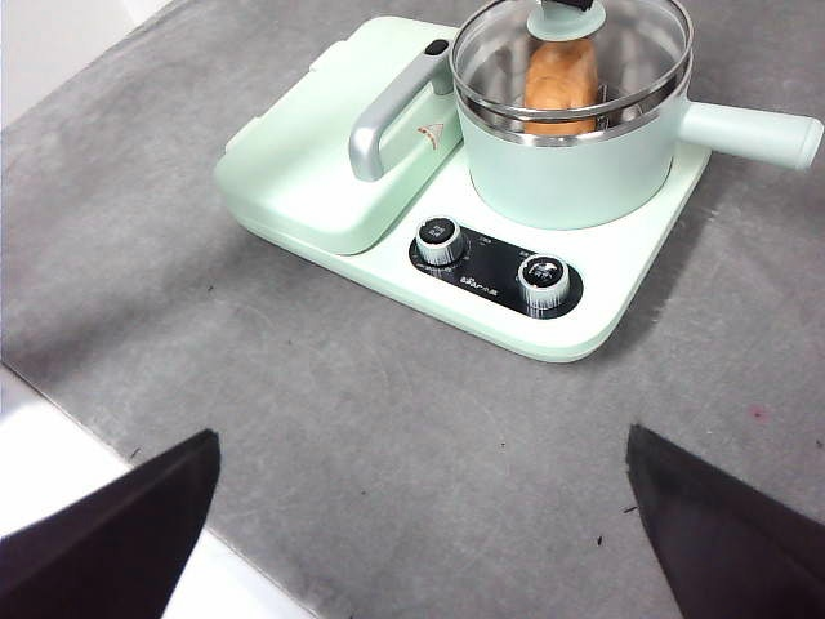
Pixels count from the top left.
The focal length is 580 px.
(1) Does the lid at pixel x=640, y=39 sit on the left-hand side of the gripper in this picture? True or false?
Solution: false
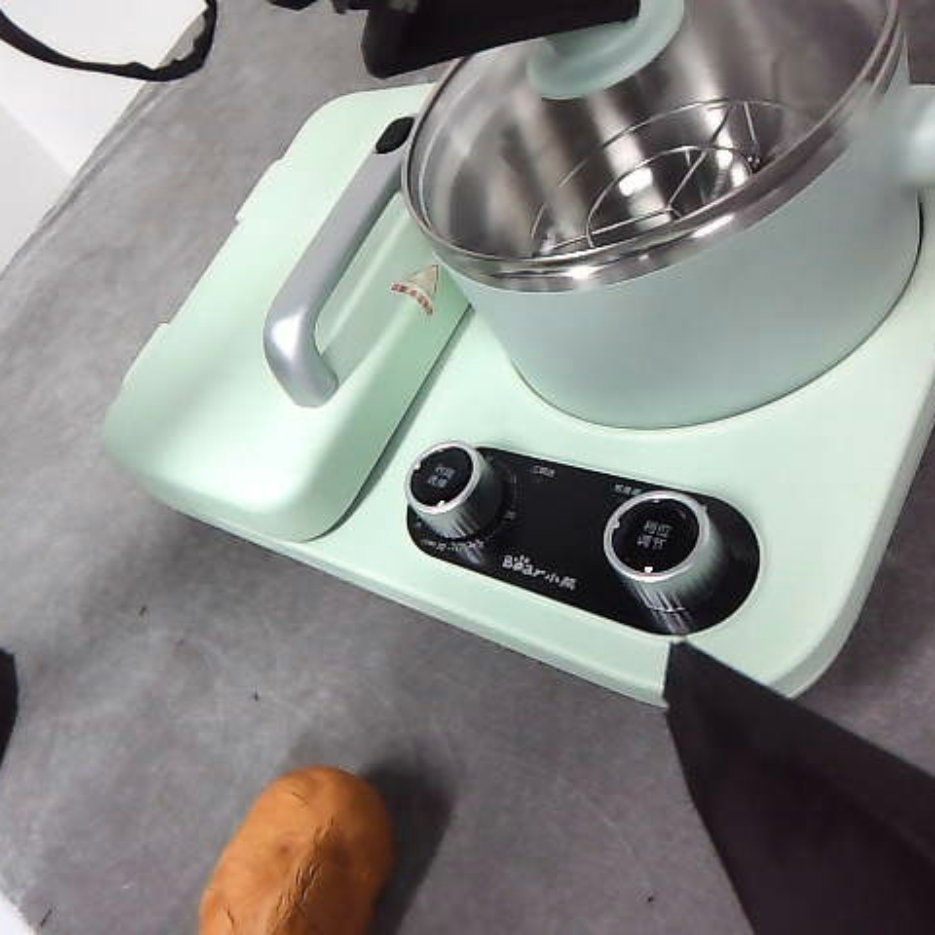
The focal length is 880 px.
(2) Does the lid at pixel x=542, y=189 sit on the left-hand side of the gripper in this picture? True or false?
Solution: false
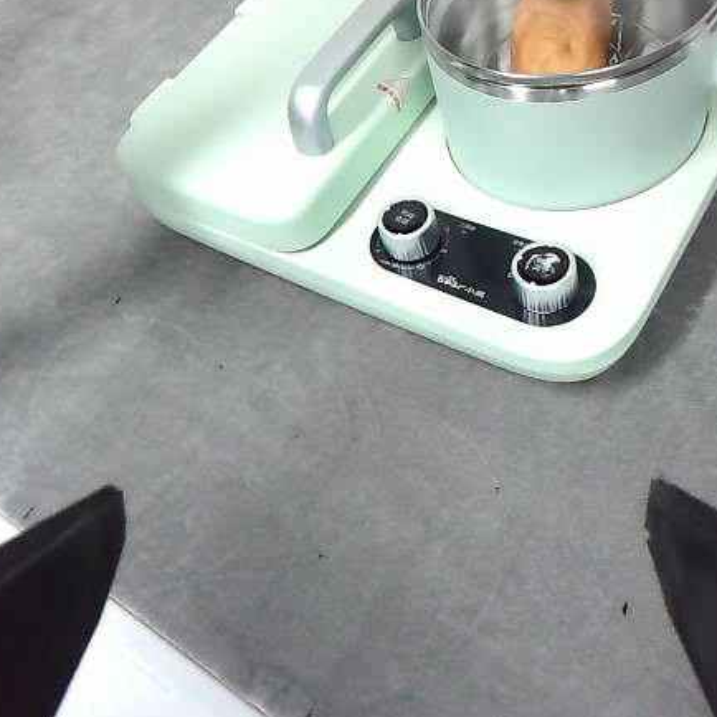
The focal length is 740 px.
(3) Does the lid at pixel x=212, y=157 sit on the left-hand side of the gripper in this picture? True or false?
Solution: true
